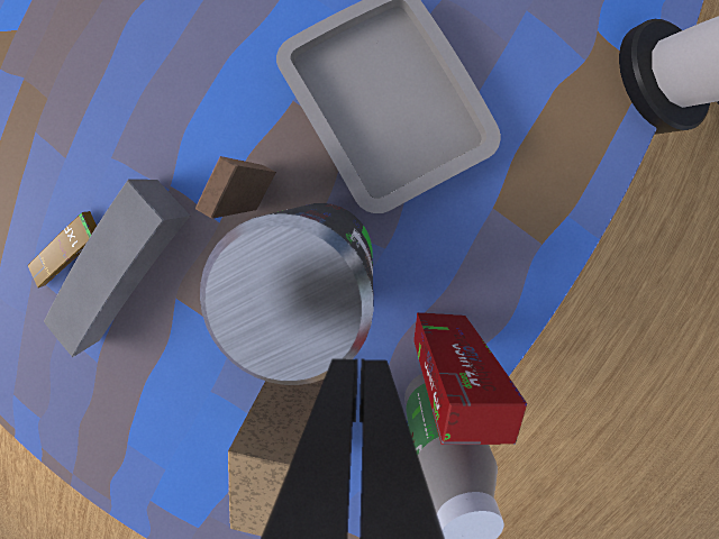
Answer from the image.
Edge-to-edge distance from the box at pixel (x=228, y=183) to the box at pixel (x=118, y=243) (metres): 0.04
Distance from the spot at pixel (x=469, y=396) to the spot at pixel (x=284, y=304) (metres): 0.08
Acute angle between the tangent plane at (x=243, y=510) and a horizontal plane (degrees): 0
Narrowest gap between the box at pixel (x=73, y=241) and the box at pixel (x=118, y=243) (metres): 0.01
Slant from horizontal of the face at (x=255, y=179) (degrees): 90
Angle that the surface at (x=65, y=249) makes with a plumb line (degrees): 90
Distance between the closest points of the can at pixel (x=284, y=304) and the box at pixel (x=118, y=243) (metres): 0.06
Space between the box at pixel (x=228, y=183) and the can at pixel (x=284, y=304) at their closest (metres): 0.02
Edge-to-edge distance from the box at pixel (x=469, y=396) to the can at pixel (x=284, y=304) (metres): 0.04
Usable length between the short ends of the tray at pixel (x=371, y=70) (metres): 0.11
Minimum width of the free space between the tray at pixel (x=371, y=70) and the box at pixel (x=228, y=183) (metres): 0.04
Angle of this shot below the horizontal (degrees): 78
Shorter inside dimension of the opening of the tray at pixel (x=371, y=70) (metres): 0.08
